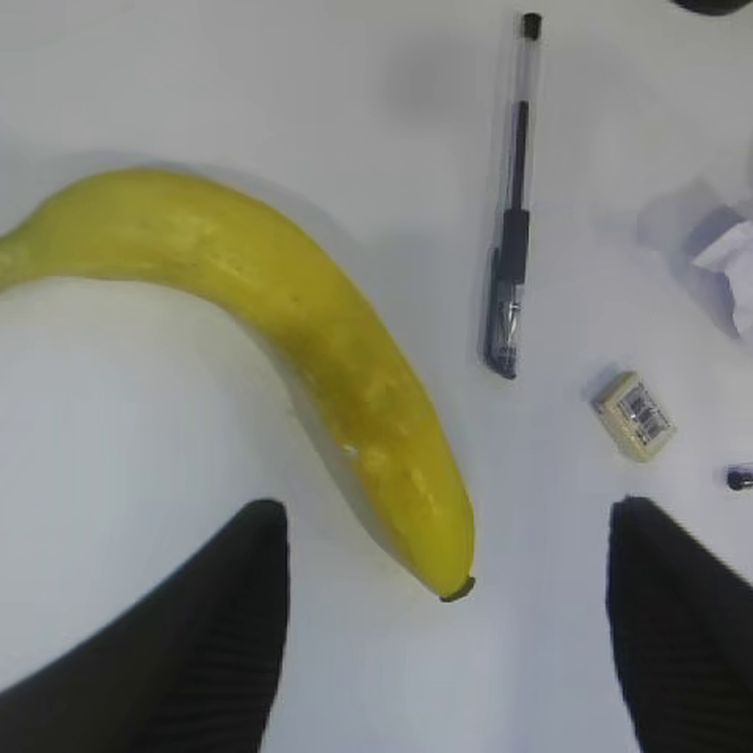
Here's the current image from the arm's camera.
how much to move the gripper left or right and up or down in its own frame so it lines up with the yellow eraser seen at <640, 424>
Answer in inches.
Right: 3.2 inches / down: 2.7 inches.
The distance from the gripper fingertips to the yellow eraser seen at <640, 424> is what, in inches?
8.4 inches.
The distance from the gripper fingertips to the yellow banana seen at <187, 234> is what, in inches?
5.9 inches.
